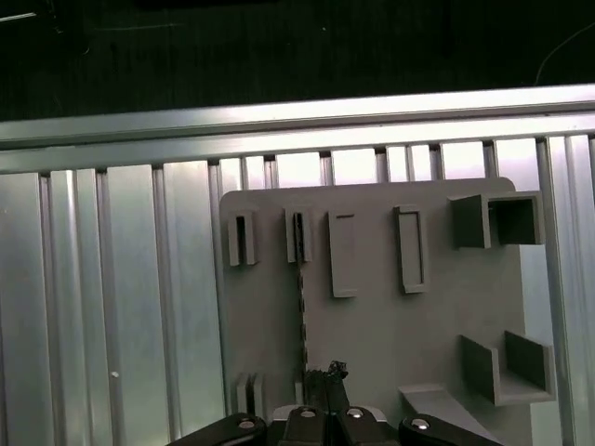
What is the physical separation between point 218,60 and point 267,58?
0.138 meters

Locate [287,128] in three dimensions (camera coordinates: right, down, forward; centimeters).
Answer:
(-0.6, -7.1, 26.4)

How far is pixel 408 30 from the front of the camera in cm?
107.0

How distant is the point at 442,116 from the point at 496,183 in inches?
2.42

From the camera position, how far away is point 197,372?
256 millimetres

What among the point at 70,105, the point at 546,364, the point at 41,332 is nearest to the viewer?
the point at 546,364

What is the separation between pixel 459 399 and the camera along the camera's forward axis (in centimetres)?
25.5

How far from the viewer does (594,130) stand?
268mm

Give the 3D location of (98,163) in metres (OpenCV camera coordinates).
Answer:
(-0.139, -0.045, 0.256)

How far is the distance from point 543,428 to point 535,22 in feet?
4.016

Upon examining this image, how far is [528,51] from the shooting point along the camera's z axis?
1.071 m

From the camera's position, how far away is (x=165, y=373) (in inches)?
10.04

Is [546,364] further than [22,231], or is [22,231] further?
[22,231]

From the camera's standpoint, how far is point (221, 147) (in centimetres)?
26.0

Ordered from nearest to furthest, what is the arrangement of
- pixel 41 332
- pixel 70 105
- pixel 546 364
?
pixel 546 364 < pixel 41 332 < pixel 70 105

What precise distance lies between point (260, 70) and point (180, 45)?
0.238 m

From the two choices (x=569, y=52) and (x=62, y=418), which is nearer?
(x=62, y=418)

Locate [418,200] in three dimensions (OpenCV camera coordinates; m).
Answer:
(0.086, -0.019, 0.257)

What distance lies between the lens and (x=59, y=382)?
25.3 cm

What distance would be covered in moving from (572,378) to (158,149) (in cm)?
33.9

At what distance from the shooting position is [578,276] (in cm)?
26.5

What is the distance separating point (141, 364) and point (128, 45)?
1057 mm
